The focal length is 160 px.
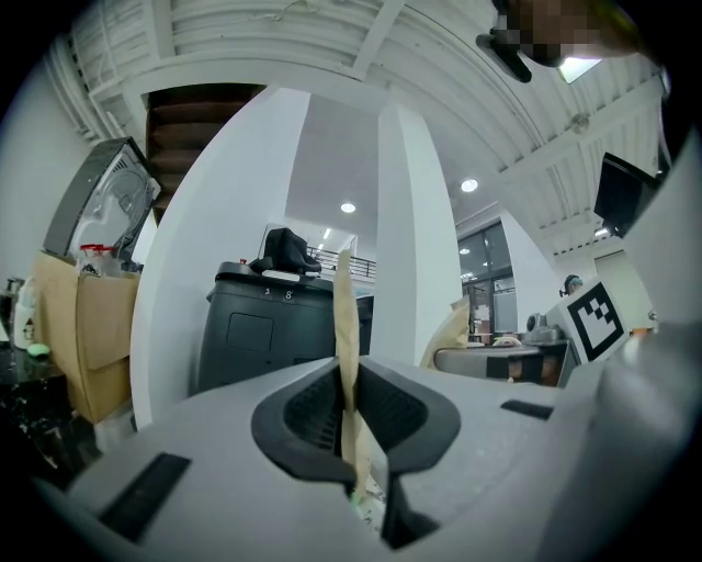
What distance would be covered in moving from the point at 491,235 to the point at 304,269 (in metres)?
6.766

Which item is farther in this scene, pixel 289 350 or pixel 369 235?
pixel 369 235

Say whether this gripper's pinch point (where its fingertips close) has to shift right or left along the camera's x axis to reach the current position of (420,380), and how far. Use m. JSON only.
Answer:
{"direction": "right", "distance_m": 0.026}

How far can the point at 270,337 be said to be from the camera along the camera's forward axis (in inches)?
20.60

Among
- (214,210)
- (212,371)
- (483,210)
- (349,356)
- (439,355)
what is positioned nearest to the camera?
(349,356)

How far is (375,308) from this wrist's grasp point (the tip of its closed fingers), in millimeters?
495

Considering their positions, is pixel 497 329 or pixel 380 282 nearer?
pixel 380 282

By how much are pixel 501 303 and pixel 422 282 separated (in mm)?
5993

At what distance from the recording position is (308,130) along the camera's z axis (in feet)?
10.440

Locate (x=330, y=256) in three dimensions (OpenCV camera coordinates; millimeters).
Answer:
(-816, -928, 6655)

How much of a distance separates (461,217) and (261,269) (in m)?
6.702

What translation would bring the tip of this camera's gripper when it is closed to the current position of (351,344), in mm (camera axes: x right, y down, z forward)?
(-7, -13, -10)

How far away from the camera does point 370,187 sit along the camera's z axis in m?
4.671

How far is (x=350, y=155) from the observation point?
381.7 cm

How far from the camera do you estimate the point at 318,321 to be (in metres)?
0.616

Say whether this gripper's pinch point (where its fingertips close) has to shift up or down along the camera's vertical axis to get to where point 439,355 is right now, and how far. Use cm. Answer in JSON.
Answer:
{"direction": "down", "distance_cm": 2.9}

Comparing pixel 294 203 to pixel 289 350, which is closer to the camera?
pixel 289 350

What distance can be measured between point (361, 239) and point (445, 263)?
21.711 feet

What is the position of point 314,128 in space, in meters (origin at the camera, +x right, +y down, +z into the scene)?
(-0.890, -3.671, 3.172)

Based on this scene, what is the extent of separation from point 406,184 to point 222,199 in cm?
81.9

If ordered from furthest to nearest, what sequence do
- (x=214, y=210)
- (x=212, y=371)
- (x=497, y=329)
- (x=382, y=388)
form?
1. (x=497, y=329)
2. (x=214, y=210)
3. (x=212, y=371)
4. (x=382, y=388)

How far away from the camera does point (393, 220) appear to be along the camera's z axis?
1.893 ft

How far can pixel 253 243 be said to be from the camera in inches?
53.54

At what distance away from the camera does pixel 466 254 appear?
5739 millimetres

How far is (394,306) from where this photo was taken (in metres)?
0.487

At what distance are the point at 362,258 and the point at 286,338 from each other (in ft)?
21.944

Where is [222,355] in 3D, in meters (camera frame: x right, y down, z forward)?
(-0.435, 0.258, 0.448)
